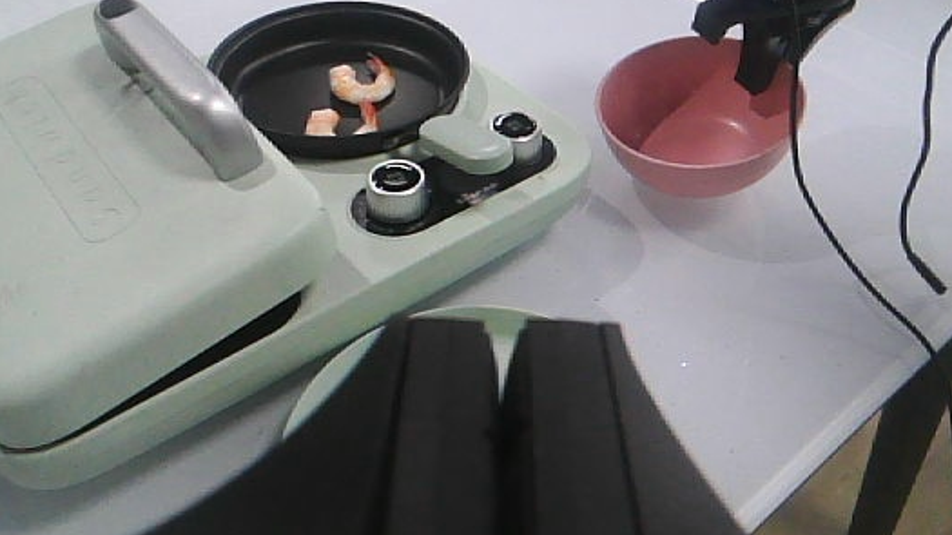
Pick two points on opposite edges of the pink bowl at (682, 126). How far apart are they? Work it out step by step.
Actual size ≈ 13.0 cm
Edges: (598, 112), (788, 121)
Size in the image = √((788 - 598)² + (121 - 112)²) = 190 px
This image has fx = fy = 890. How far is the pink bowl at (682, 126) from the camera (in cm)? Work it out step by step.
Depth = focal length · actual size / size in the image = 890 · 13.0 / 190 = 60.9 cm
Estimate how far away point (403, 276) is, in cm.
47.0
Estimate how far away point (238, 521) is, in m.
0.070
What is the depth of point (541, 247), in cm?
56.5
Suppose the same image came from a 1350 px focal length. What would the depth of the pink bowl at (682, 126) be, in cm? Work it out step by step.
Depth = focal length · actual size / size in the image = 1350 · 13.0 / 190 = 92.4 cm
